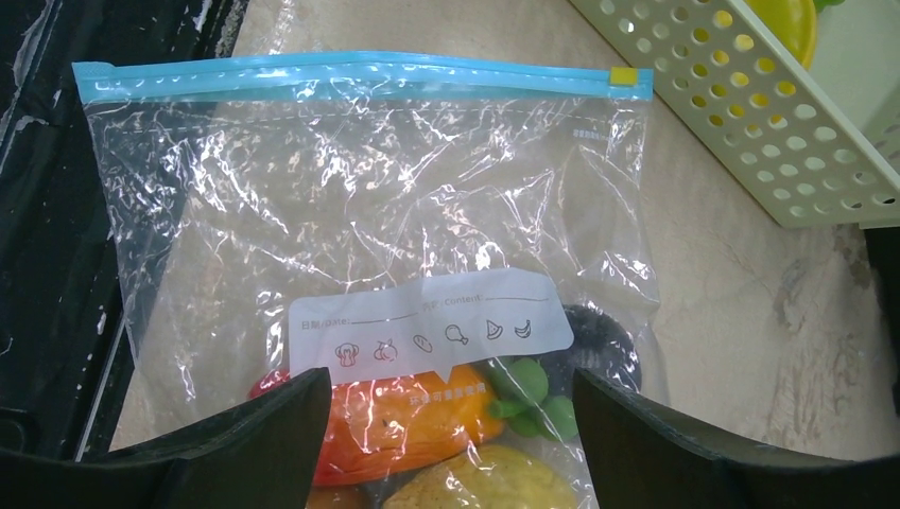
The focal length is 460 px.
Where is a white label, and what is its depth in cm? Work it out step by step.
Pixel: (442, 322)
Edge pixels: (289, 349), (564, 310)
Apparent size = √((564 − 289)² + (349 − 310)²) = 278 px
True size ≈ 11.9 cm
Depth = focal length × true size / apparent size = 460 × 11.9 / 278 = 19.7 cm
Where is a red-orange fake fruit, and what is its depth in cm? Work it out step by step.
Pixel: (408, 419)
Edge pixels: (396, 378), (410, 469)
Apparent size = √((410 − 396)² + (469 − 378)²) = 92 px
True size ≈ 4.0 cm
Depth = focal length × true size / apparent size = 460 × 4.0 / 92 = 20.0 cm
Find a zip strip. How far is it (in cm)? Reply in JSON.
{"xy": [110, 84], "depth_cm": 18.6}
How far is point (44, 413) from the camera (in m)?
0.205
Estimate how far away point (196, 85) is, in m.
0.191
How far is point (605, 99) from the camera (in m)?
0.245
